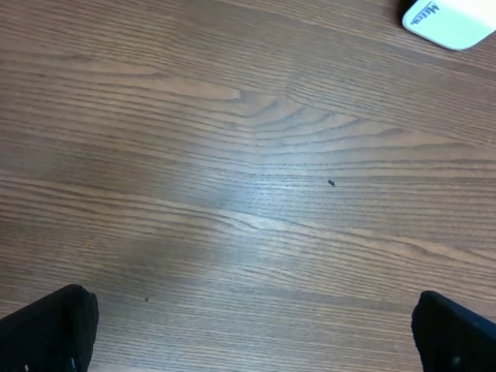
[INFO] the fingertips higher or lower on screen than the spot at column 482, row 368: higher
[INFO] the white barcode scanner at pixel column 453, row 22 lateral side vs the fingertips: right
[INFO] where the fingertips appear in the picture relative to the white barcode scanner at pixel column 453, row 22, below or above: below
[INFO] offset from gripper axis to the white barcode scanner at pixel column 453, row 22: right by 20.8 centimetres, up by 7.4 centimetres
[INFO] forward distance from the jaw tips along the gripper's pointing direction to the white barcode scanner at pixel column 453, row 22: 31.3 centimetres
